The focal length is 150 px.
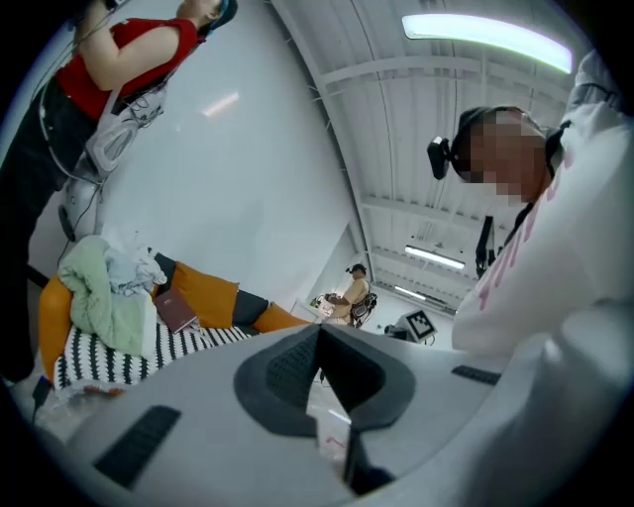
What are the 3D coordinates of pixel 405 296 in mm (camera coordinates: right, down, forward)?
(3100, 1615, 4520)

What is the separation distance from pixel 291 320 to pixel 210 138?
61.04 inches

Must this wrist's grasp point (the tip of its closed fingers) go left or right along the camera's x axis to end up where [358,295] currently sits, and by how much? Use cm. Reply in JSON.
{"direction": "right", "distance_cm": 48.2}

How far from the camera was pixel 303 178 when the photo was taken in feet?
4.800

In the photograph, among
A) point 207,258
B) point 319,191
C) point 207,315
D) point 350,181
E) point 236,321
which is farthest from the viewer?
point 350,181

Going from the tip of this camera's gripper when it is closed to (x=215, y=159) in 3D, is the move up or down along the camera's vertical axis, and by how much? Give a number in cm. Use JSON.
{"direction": "up", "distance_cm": 64.5}

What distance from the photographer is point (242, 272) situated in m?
1.211

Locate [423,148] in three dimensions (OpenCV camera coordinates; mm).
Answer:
(1158, -1090, 1196)

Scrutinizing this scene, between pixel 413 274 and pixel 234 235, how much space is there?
4.411 meters

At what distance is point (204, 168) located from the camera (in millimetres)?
749

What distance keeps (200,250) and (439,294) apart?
5545 millimetres

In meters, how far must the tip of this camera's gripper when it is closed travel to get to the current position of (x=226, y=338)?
1.078

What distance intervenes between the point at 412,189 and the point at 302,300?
88.06 inches

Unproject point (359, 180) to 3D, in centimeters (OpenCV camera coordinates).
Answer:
(68.0, -107.1, 213.5)

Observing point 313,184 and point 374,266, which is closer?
point 313,184

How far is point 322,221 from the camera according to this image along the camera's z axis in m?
1.963

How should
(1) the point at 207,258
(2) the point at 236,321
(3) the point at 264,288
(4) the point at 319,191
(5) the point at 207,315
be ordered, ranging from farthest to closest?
(4) the point at 319,191 → (3) the point at 264,288 → (2) the point at 236,321 → (1) the point at 207,258 → (5) the point at 207,315

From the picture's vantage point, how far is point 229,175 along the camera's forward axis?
2.935 feet

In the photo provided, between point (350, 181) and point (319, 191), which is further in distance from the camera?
point (350, 181)

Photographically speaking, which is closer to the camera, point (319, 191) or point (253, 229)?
point (253, 229)

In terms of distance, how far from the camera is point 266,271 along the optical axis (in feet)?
4.745

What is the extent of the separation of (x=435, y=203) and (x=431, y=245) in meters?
1.081

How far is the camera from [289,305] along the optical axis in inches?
75.96

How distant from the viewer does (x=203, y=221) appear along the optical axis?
85.0 cm

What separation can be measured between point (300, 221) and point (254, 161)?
2.574 ft

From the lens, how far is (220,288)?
92.0 centimetres

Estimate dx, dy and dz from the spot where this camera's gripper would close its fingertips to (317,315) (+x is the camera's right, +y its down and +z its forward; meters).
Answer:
(0.021, 0.796, 1.711)
